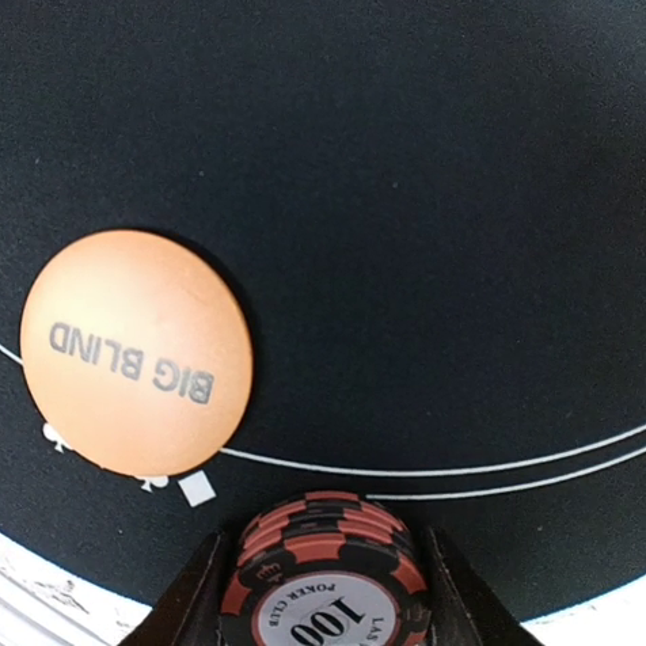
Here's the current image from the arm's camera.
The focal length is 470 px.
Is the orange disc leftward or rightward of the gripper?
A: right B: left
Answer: B
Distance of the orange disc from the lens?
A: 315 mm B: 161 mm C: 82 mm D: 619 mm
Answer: C
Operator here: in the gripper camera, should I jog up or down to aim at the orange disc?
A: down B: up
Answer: B
